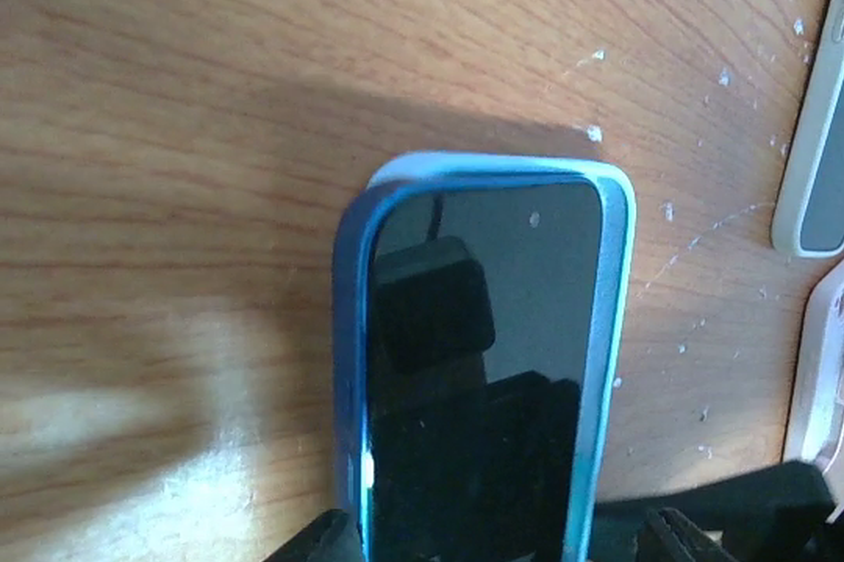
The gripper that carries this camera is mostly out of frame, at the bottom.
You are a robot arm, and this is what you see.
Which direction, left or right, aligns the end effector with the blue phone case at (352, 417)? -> left
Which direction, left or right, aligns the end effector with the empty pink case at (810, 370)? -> right
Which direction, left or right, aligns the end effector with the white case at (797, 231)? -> right
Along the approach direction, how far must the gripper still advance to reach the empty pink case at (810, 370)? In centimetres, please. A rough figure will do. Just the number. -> 21
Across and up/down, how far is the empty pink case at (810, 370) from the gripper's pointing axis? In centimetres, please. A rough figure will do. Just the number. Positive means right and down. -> (17, 9)
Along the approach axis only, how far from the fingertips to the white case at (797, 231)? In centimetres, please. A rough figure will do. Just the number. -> 17
